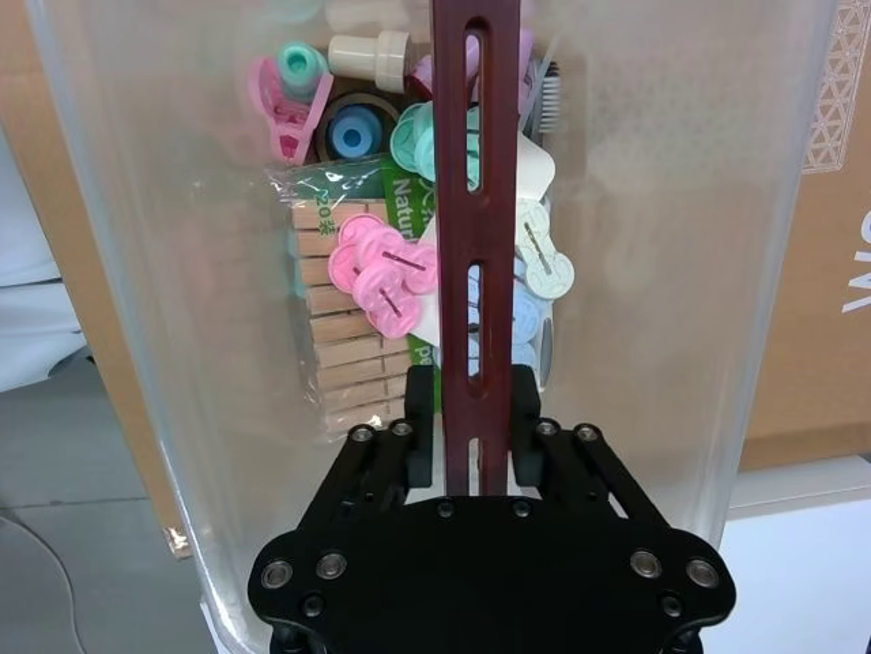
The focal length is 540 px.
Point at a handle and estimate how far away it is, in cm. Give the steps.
Position in the image: (475, 205)
Edges: (438, 247), (513, 247)
Apparent span = 513 - 438 = 75 px
Real span ≈ 2.0 cm
Depth = focal length · real span / apparent span = 540 · 2.0 / 75 = 14.4 cm
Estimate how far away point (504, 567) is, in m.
0.108
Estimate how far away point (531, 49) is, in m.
0.260
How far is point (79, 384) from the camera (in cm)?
86.1
